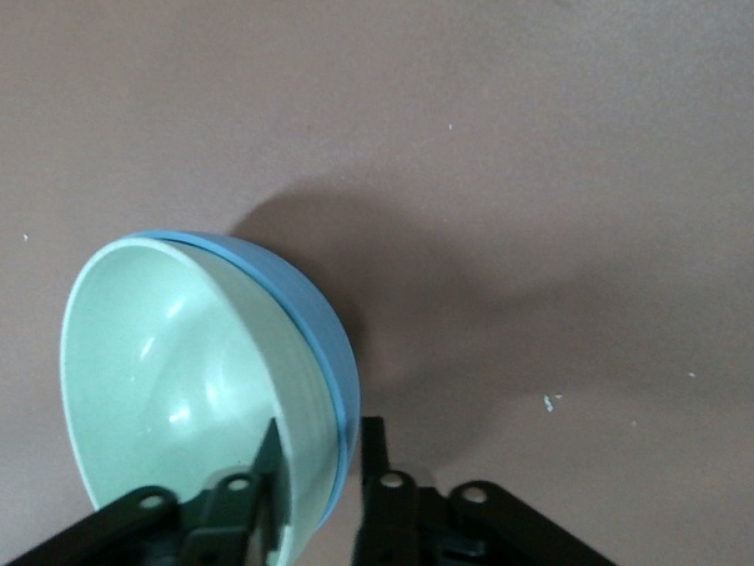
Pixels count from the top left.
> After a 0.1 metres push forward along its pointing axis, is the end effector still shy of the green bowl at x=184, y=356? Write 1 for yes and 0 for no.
0
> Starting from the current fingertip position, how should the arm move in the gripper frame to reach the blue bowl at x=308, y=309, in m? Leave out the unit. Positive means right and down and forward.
-0.005, -0.047, -0.003
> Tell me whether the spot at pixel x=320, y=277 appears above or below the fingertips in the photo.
above
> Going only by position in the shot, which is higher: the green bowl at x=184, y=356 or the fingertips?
the green bowl at x=184, y=356
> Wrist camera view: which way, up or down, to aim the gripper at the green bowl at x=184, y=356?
up
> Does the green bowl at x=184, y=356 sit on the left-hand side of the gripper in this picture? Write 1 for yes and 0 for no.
1
